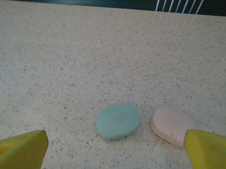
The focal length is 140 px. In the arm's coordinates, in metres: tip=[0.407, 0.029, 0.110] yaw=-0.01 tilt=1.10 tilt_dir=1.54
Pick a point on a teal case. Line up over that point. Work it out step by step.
Teal case: pixel (118, 121)
Going straight down, the gripper lands at: (113, 160)
Error right in the image: about 0.007 m
Error up in the image: about 0.043 m
Image right, in the arm's axes = (cos(yaw), sin(yaw)) = (cos(-0.01), sin(-0.01)) = (1.000, -0.010)
Image up, in the arm's axes = (-sin(yaw), cos(yaw)) = (0.010, 1.000)
Move = error right * image right + error up * image up = 0.007 * (1.000, -0.010) + 0.043 * (0.010, 1.000) = (0.007, 0.043) m
Target = tip + move = (0.407, 0.029) + (0.007, 0.043) = (0.414, 0.072) m
Length of the move = sqrt(0.007^2 + 0.043^2) = 0.044 m
Lined up to begin with (within 0.02 m)? 0.044 >= 0.02, so no
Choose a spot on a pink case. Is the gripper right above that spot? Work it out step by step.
Pink case: pixel (172, 125)
Going straight down, the gripper lands at: (113, 160)
Error right in the image: about 0.076 m
Error up in the image: about 0.037 m
Image right, in the arm's axes = (cos(yaw), sin(yaw)) = (cos(-0.01), sin(-0.01)) = (1.000, -0.010)
Image up, in the arm's axes = (-sin(yaw), cos(yaw)) = (0.010, 1.000)
Move = error right * image right + error up * image up = 0.076 * (1.000, -0.010) + 0.037 * (0.010, 1.000) = (0.076, 0.036) m
Target = tip + move = (0.407, 0.029) + (0.076, 0.036) = (0.483, 0.065) m
Length of the move = sqrt(0.076^2 + 0.036^2) = 0.084 m
Lined up (within 0.02 m)? 0.084 >= 0.02, so no
